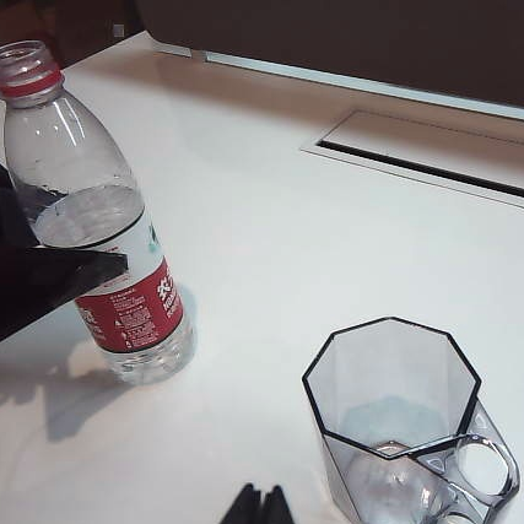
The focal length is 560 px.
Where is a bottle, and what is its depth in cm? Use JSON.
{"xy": [74, 183], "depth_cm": 30.4}
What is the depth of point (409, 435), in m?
0.338
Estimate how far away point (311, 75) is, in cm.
76.2
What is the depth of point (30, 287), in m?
0.297
